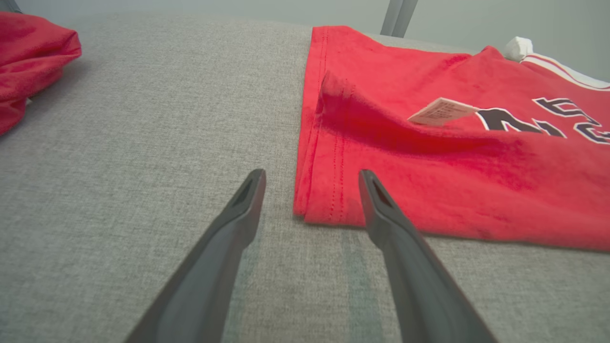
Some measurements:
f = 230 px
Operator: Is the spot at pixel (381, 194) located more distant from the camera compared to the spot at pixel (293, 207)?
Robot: no
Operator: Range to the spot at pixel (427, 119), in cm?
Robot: The depth at the spot at pixel (427, 119) is 16.1 cm.
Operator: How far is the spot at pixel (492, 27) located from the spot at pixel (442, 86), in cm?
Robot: The distance separating the spot at pixel (492, 27) and the spot at pixel (442, 86) is roughly 54.6 cm.
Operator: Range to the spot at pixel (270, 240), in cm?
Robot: The spot at pixel (270, 240) appears at a camera distance of 10.9 cm.
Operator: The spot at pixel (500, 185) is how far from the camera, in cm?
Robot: The depth of the spot at pixel (500, 185) is 14.0 cm.
